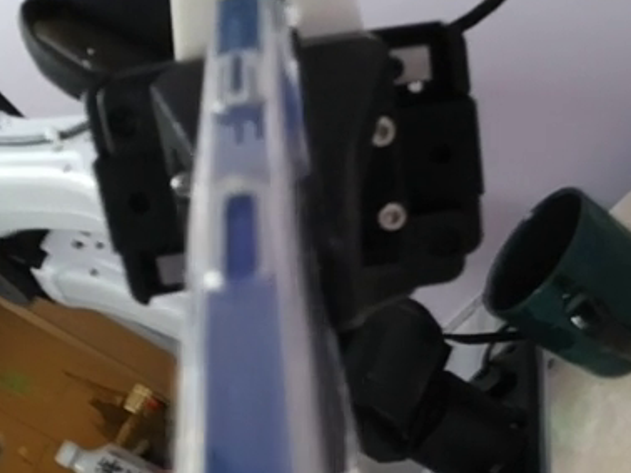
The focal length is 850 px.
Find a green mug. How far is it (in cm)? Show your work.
Pixel: (576, 281)
Edge pixels: (543, 347), (630, 231)
Size in pixels = √((630 - 543)² + (347 - 231)²) = 145 px
Real size ≈ 8.4 cm
Distance from the camera = focal length · real size / size in pixels = 850 · 8.4 / 145 = 49.2 cm
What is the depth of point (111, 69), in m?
0.270
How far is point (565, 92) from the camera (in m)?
0.603
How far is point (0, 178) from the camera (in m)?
0.431
